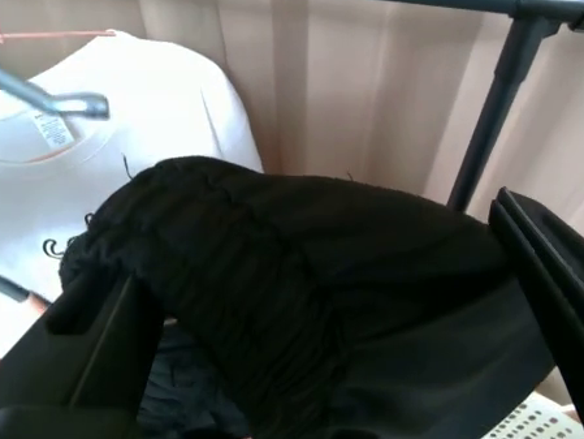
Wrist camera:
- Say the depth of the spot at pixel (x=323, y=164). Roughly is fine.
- 0.71 m
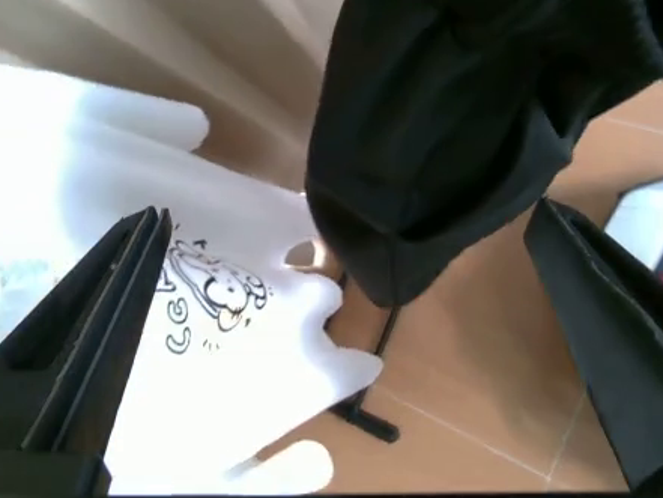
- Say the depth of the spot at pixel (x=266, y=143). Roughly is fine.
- 1.00 m
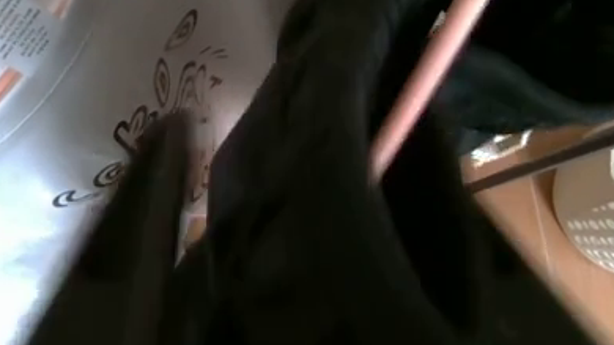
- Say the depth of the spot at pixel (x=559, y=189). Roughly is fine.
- 1.19 m
